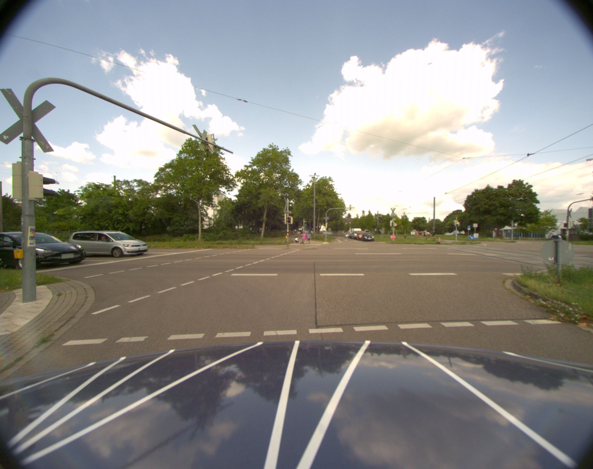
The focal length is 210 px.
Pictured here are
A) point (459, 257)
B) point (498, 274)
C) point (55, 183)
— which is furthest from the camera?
point (55, 183)

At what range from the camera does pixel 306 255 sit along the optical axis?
1380 centimetres

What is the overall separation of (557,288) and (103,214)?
4019cm

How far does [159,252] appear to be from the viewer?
16550 mm

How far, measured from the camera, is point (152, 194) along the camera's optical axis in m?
29.6

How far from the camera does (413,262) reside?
10.6 metres

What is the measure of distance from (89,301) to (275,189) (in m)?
27.7

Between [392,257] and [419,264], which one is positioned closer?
[419,264]

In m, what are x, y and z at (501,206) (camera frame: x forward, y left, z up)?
(44.31, -43.42, 6.47)

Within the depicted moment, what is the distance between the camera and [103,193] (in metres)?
30.8

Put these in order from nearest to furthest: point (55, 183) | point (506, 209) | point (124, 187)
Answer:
point (55, 183), point (124, 187), point (506, 209)

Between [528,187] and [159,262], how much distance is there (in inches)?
2640

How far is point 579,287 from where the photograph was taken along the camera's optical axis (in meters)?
5.03

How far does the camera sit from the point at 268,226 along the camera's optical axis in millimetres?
39528

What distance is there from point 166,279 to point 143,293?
1563mm

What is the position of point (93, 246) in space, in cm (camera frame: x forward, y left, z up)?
(1254, 1229, -61)

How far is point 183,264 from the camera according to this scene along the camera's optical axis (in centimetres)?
1072

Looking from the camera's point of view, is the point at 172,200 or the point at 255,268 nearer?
the point at 255,268

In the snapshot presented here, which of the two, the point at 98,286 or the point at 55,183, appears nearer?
the point at 98,286

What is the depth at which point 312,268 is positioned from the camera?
9.27 m

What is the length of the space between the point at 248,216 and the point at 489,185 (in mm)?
53979

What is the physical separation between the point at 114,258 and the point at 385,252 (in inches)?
700

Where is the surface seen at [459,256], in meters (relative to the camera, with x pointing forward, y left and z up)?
(13.20, -10.28, -1.23)
